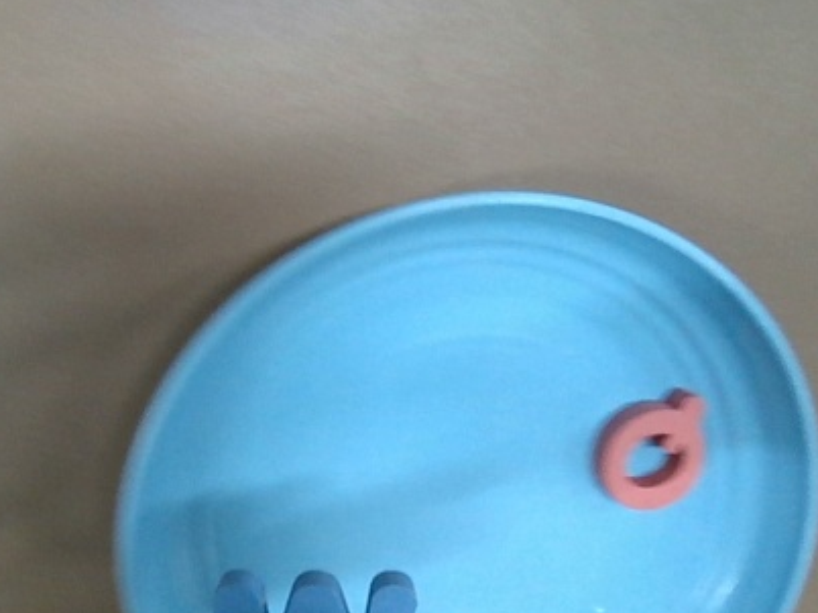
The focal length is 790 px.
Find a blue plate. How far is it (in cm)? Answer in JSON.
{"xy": [397, 400], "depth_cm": 22.4}
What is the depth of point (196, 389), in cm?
20.1
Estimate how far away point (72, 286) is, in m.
0.207
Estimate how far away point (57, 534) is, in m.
0.228
